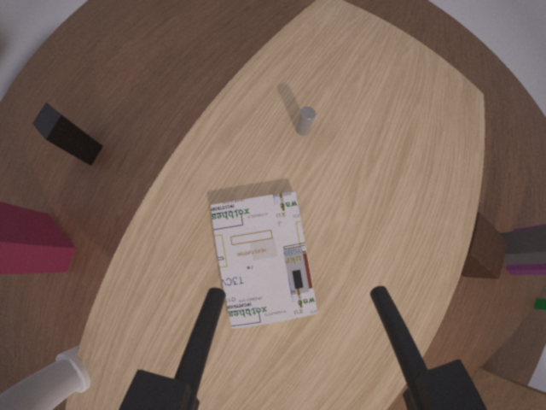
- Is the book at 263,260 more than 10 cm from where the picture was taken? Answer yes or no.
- Yes
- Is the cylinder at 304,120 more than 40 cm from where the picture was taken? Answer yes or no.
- No
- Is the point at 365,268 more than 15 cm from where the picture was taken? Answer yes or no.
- Yes
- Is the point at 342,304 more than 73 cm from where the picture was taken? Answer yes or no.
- No
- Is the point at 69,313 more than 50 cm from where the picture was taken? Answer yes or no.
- Yes
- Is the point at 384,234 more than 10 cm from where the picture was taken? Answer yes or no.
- Yes
